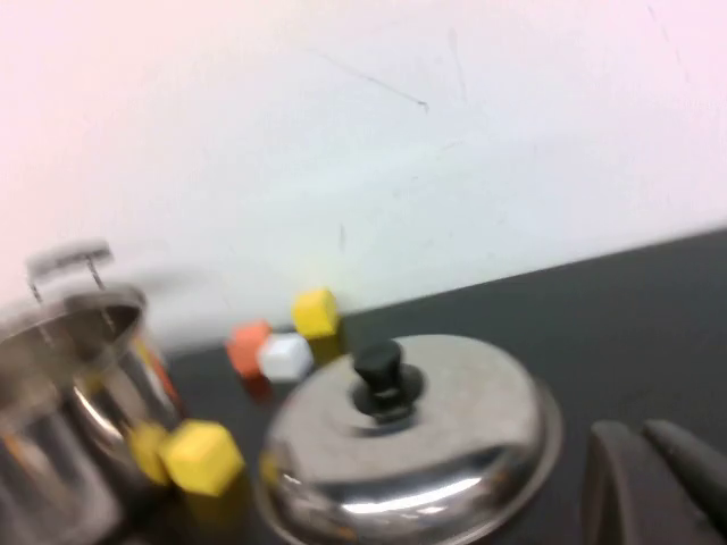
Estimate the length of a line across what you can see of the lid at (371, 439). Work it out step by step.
Real size ≈ 20.4 cm
Endpoints: (267, 438), (561, 441)
Apparent size = √((561 - 267)² + (441 - 438)²) = 294 px
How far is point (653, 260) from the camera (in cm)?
62.6
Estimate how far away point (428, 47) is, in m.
0.594
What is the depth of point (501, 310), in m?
0.620
